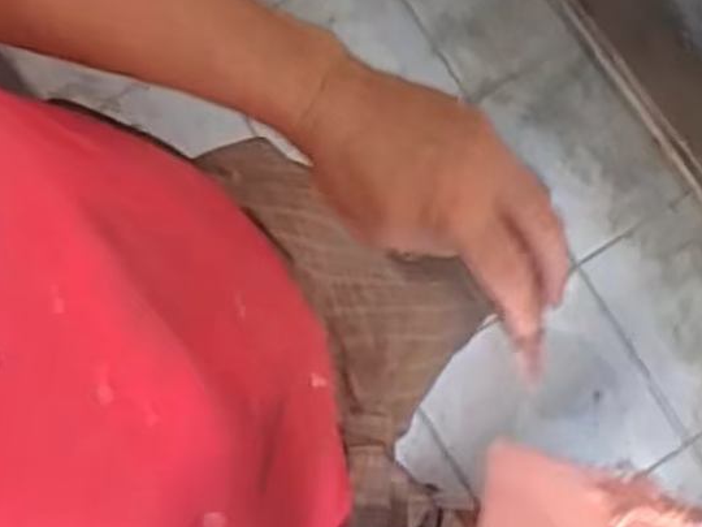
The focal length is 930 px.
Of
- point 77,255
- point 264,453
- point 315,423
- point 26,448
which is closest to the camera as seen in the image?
point 26,448

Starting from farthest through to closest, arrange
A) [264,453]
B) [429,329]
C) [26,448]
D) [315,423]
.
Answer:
[429,329], [315,423], [264,453], [26,448]

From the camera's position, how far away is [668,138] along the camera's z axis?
133.3 cm

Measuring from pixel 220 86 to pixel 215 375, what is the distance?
14.8 cm

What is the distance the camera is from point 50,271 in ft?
1.019

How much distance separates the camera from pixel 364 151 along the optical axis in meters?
0.452

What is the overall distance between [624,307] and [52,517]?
117.2 centimetres

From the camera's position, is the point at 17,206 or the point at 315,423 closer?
the point at 17,206

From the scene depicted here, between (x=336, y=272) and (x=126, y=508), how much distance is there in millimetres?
308

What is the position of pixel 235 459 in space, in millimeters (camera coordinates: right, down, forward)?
(-37, 70, 376)

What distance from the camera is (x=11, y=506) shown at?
282 mm

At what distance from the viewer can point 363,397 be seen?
59.1 centimetres

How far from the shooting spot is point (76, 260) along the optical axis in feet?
1.062

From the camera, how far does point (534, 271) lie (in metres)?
0.471

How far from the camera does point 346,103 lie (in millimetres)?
452

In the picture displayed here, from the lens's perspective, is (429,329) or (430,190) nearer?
(430,190)

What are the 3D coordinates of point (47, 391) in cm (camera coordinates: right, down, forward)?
(-8.0, 3.4, 30.3)

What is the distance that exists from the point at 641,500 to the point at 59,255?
0.196m

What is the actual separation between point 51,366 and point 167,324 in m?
0.057

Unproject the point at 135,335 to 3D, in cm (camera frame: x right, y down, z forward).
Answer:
(-6.6, 2.2, 34.4)

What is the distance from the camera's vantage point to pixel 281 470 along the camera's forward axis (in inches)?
15.69

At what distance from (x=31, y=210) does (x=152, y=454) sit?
8.9 centimetres

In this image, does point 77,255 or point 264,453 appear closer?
point 77,255
